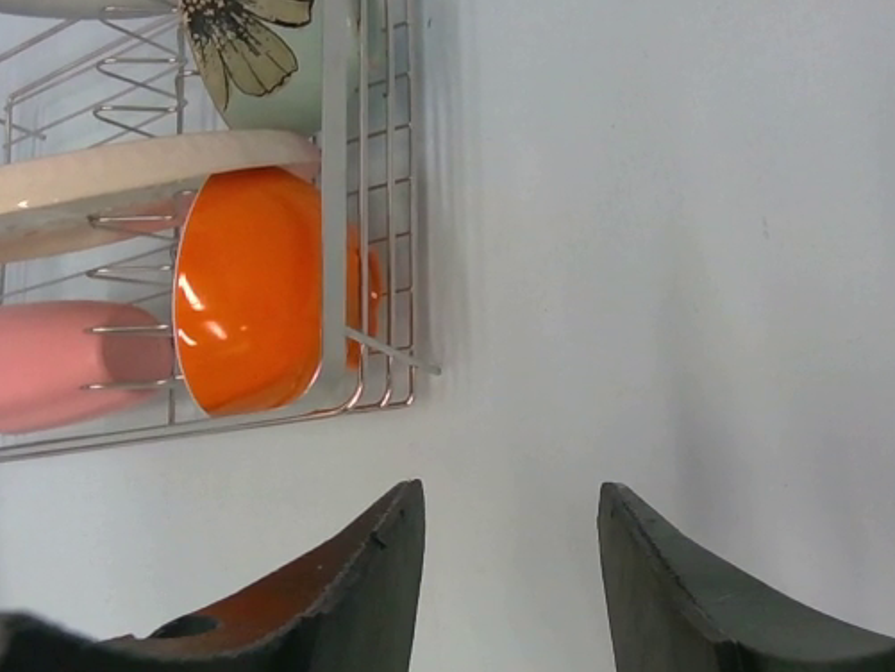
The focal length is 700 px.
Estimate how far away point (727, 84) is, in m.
0.302
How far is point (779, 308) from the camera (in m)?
0.285
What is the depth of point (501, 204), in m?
0.345
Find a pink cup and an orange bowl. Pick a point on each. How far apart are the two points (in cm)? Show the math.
Pink cup: at (45, 367), depth ~ 36.7 cm
Orange bowl: at (256, 290), depth ~ 24.2 cm
Difference across the image ~ 16.0 cm
Depth difference = 36.7 - 24.2 = 12.5 cm
Total distance = sqrt(difference across the image**2 + depth difference**2) = sqrt(16.0**2 + 12.5**2) = 20.3 cm
